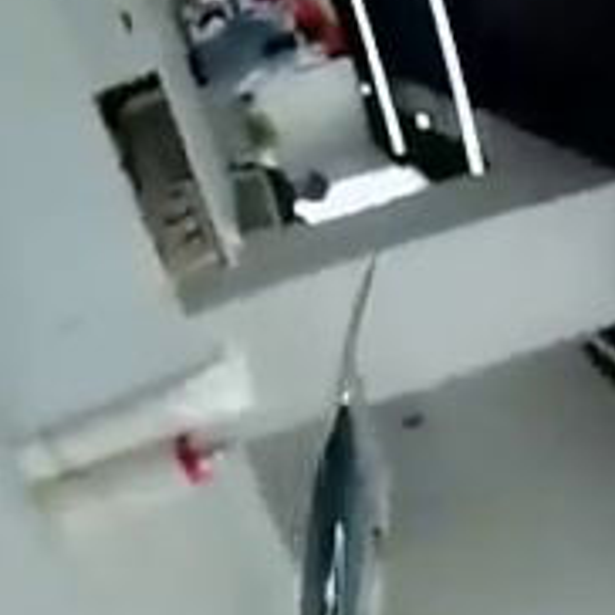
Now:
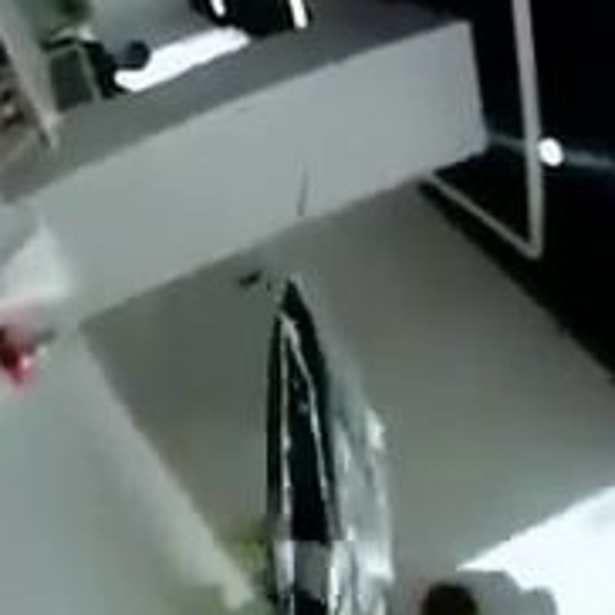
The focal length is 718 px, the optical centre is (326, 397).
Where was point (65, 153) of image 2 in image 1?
[243, 274]
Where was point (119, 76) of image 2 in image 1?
[299, 205]
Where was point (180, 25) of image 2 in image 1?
[361, 160]
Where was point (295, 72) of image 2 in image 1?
[467, 218]
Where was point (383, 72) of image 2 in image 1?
[551, 224]
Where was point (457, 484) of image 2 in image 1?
out of view
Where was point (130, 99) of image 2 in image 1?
[307, 229]
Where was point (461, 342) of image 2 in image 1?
[607, 502]
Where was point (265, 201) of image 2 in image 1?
[430, 344]
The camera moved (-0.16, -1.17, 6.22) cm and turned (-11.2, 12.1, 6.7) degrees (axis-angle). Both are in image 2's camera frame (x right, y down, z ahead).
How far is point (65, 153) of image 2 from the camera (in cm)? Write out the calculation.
Match in image 1: (243, 274)
Lens distortion: too large to triangulate
Estimated depth ≈ 266.7 cm
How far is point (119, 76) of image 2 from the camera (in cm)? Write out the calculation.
Match in image 1: (299, 205)
Lens distortion: too large to triangulate
Estimated depth ≈ 387.3 cm
